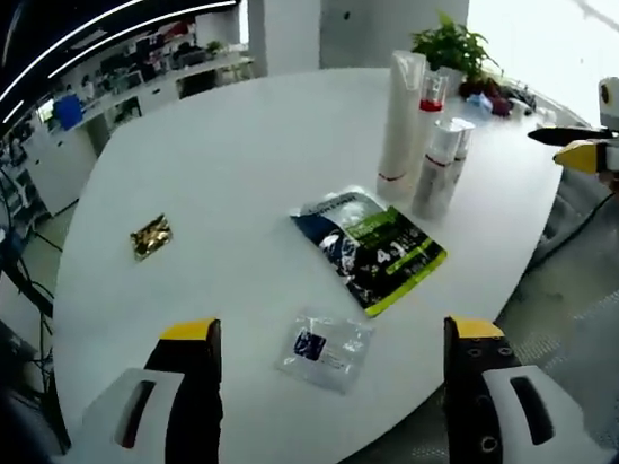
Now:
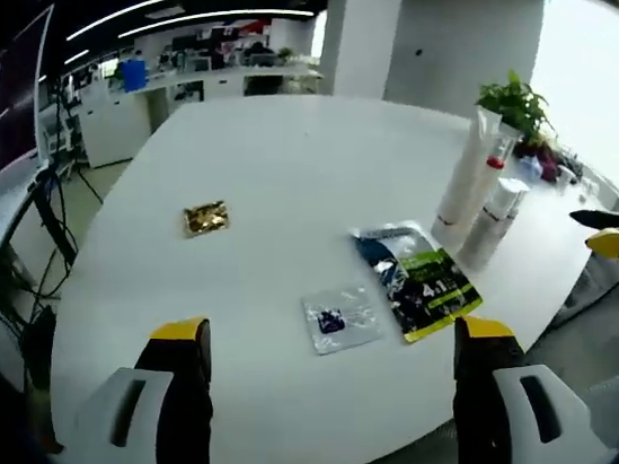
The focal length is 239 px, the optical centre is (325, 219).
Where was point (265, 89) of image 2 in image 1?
[201, 87]
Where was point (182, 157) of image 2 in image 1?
[122, 182]
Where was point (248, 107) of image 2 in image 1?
[181, 112]
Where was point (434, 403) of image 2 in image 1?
[415, 375]
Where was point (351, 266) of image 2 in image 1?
[295, 250]
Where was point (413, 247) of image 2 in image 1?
[359, 213]
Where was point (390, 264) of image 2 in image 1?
[336, 237]
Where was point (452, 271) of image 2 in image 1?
[407, 229]
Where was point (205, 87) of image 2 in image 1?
[140, 102]
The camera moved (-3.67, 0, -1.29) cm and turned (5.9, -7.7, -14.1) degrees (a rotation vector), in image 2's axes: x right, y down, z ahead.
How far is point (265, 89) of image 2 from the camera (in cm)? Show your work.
In image 1: (201, 87)
Lens distortion: too large to triangulate
Depth by eye ≈ 301.0 cm
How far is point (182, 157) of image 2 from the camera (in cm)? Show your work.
In image 1: (122, 182)
Lens distortion: too large to triangulate
Depth by eye ≈ 43.1 cm
